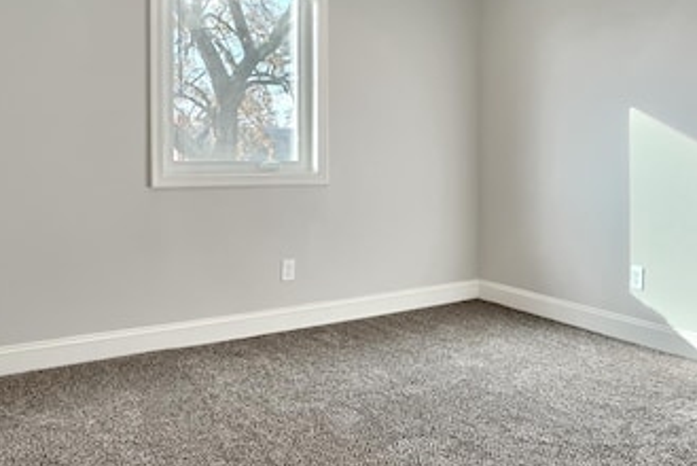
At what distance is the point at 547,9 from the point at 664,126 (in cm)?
112

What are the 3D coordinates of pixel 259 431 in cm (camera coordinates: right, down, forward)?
(-32, 72, 266)

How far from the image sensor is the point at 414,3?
171 inches

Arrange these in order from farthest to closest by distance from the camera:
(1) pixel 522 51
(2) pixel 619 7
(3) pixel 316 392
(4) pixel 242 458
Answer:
1. (1) pixel 522 51
2. (2) pixel 619 7
3. (3) pixel 316 392
4. (4) pixel 242 458

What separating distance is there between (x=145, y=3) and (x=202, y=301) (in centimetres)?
160

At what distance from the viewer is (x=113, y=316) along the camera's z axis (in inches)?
141

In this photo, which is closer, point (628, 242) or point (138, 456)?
point (138, 456)

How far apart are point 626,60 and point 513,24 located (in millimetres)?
942

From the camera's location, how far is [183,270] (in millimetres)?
3741

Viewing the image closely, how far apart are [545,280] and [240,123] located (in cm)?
210

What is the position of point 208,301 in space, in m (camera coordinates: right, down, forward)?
(-0.74, 0.36, 3.83)

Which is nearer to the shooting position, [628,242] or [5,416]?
[5,416]

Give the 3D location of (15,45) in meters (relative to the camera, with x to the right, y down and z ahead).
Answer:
(-1.53, -0.88, 3.21)

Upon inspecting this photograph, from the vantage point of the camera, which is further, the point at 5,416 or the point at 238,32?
the point at 238,32

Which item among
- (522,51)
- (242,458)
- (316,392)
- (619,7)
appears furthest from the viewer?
(522,51)

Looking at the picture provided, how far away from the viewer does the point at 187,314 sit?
3774mm

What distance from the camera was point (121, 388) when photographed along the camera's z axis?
3.14m

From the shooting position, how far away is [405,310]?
4.52m

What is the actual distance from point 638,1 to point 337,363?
2491 mm

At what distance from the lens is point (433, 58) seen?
14.6 ft

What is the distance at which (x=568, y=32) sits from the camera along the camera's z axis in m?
3.94

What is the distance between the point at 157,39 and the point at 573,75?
2370 millimetres

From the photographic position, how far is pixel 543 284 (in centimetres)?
431
